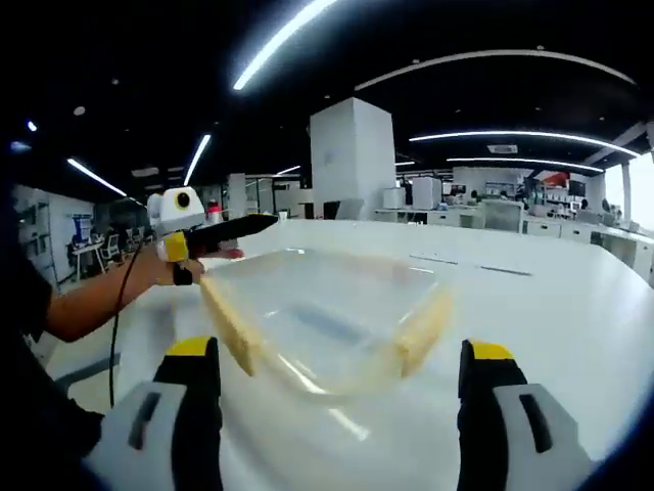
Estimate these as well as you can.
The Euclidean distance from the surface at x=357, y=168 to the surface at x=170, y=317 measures 3.034 metres.
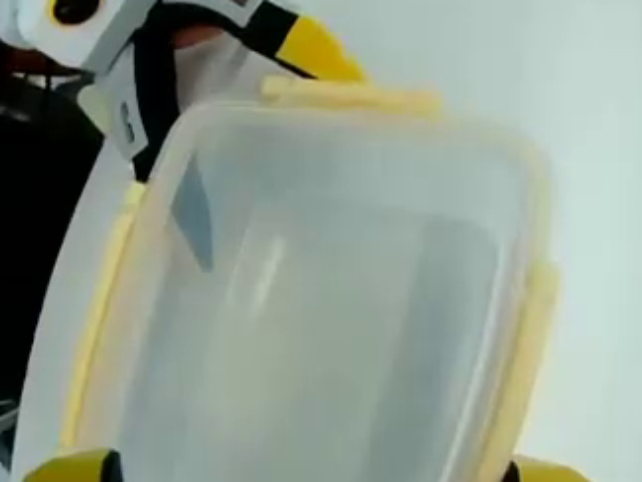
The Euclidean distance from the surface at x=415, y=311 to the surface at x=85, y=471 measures 0.143 metres.
